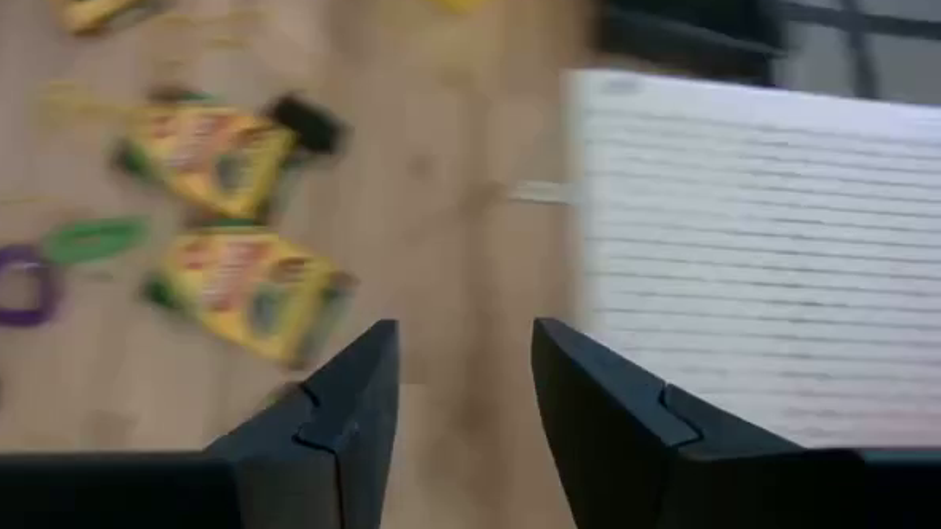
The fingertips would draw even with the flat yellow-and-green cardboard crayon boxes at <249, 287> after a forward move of 21 centimetres.
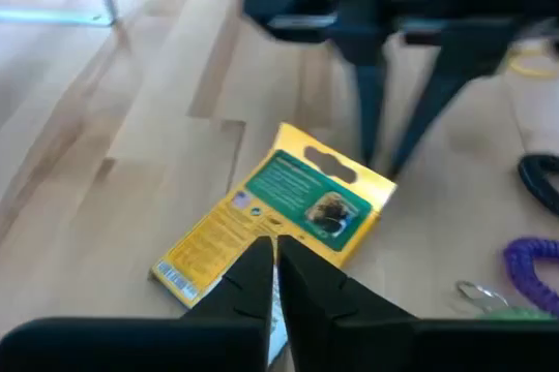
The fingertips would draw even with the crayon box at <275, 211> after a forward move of 6 centimetres.
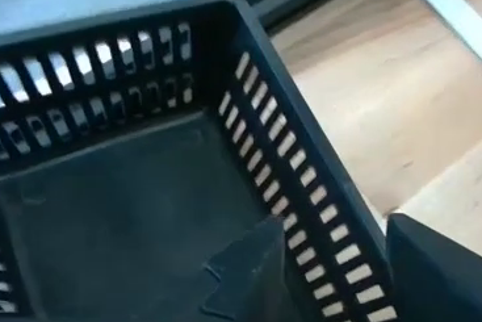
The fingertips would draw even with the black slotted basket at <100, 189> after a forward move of 5 centimetres.
